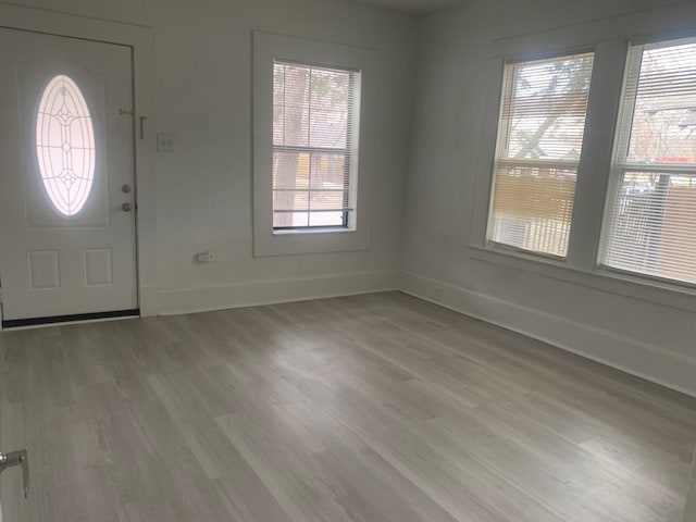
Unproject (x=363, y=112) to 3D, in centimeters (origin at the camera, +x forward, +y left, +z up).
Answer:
(491, -15, 140)

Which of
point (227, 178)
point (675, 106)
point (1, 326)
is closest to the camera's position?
point (675, 106)

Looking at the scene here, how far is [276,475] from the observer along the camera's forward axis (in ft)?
7.18

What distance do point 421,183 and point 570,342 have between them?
2094mm

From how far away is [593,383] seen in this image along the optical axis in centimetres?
328

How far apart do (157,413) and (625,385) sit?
110 inches

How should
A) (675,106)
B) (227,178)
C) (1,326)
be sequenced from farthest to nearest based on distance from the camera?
(227,178) → (1,326) → (675,106)

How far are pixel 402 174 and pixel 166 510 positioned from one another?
399 centimetres

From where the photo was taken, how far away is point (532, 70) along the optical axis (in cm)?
402

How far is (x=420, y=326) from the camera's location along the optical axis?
4.28m

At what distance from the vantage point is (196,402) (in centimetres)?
279

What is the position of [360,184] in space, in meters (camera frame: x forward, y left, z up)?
(5.03, -0.12, 0.74)

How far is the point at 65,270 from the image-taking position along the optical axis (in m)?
3.88

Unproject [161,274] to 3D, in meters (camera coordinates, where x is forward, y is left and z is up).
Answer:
(4.23, 1.52, -0.11)

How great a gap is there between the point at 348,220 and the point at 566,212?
2.07 m

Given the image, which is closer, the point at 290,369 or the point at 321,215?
the point at 290,369

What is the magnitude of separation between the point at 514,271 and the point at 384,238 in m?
1.50

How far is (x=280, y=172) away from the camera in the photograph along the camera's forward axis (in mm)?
4605

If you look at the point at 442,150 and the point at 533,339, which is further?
the point at 442,150

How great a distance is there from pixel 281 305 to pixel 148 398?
1.99 m

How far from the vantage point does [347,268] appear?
16.9 ft

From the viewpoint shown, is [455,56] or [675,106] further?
[455,56]

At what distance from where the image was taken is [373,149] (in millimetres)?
5043
